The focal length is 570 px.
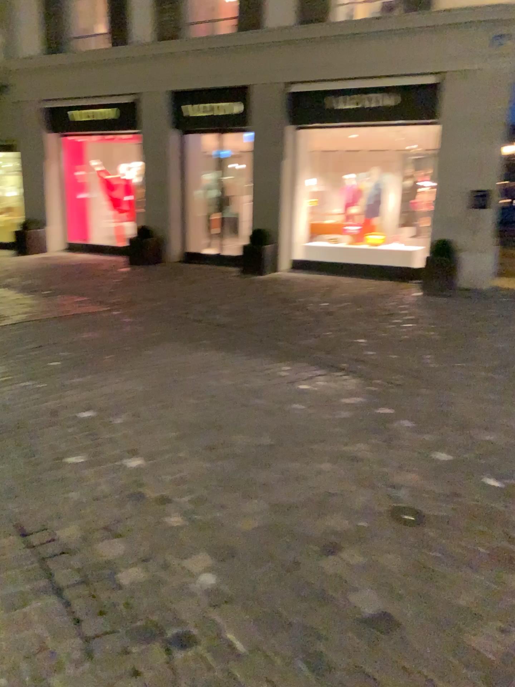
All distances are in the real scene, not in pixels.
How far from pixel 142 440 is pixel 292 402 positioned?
1.05m

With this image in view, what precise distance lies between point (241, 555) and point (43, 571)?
0.71 m

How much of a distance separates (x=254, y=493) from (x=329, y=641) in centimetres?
88

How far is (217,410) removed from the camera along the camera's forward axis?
3.49 metres

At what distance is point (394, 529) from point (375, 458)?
638 mm

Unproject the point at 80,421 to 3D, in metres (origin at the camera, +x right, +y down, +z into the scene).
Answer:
(-1.03, 0.50, 3.31)

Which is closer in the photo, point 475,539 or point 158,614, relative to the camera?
point 158,614

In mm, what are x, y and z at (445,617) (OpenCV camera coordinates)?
(599, 892, 1797)

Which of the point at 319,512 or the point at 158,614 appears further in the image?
the point at 319,512

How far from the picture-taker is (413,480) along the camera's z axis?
2.68 meters

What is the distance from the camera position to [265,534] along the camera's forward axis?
2219 mm

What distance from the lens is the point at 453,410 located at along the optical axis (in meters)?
3.60

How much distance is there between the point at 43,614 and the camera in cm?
180

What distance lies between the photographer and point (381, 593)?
75.0 inches

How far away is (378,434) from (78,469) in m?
1.62

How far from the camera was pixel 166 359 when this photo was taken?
14.9ft

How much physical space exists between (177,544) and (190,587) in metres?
0.25

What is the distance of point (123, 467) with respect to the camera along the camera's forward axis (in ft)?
9.10

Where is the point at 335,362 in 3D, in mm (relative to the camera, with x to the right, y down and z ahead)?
(642, 214, 4609)

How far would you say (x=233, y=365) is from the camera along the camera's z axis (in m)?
4.46
